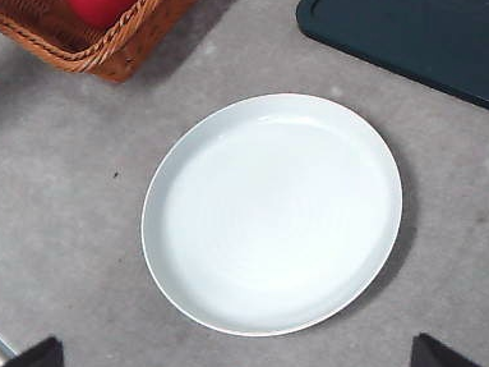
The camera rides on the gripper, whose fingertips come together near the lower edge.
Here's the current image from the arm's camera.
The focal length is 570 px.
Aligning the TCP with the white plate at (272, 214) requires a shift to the right.
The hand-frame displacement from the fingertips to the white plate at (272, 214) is 2.5 cm right, 7.6 cm down and 28.1 cm forward.
